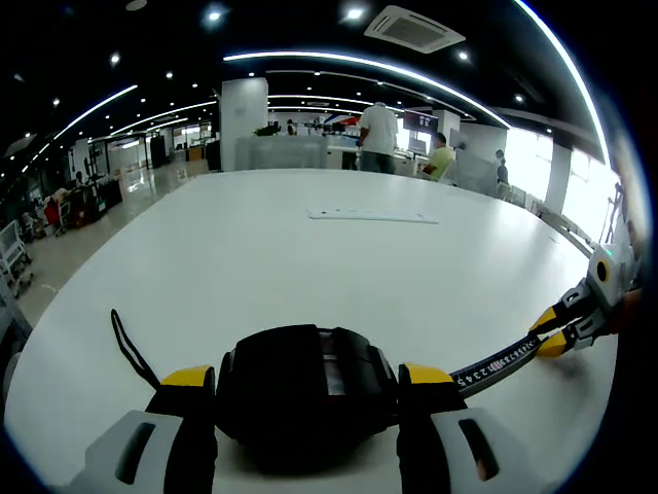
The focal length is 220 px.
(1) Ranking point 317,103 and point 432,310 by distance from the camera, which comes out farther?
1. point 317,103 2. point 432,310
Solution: 1
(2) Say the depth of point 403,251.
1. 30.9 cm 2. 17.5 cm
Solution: 1
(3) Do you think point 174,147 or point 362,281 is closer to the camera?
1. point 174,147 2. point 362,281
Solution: 2
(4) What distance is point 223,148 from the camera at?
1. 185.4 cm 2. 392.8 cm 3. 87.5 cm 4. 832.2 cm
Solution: 2
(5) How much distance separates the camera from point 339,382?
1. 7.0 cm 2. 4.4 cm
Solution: 1
